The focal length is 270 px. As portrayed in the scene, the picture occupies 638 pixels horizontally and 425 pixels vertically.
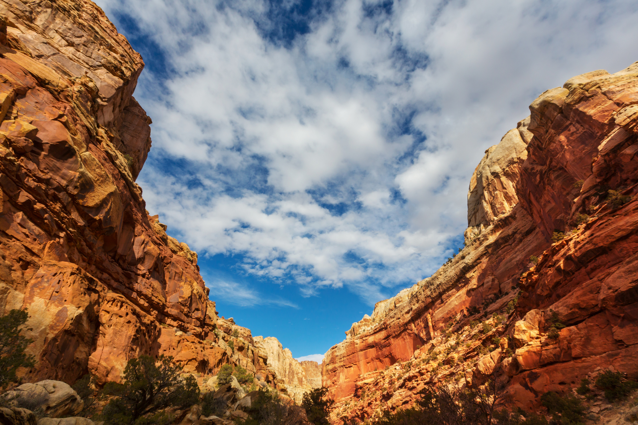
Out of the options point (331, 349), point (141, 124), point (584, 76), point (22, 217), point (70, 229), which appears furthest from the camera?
point (331, 349)

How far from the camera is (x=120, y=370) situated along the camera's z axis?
590 inches

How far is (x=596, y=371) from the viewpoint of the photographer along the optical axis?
12.7m

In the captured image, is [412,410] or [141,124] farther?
[141,124]

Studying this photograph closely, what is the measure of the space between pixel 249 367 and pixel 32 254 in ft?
91.2

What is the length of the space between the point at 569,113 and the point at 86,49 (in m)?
42.6

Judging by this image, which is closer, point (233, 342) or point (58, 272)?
point (58, 272)

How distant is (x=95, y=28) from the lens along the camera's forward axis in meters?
25.5

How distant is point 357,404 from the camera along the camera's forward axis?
42.6m

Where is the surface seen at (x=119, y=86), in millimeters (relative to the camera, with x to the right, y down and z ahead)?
(-18151, -11452, 24812)

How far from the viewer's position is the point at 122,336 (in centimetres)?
1616

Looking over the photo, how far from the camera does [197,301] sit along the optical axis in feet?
94.2

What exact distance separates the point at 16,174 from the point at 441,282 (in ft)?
162

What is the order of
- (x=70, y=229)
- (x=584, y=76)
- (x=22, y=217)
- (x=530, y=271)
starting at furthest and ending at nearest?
(x=584, y=76), (x=530, y=271), (x=70, y=229), (x=22, y=217)

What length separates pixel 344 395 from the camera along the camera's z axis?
55188 mm

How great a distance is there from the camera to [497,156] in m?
48.6

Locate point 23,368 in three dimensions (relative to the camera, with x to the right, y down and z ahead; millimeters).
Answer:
(-10644, 5612, 9828)

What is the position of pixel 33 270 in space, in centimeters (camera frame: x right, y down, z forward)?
(-1289, 263, 1231)

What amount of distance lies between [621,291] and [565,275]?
3913 millimetres

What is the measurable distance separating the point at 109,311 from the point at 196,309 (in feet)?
42.1

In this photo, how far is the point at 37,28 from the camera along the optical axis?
20.4 meters

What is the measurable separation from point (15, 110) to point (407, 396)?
39645 mm

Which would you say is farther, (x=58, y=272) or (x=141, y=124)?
(x=141, y=124)
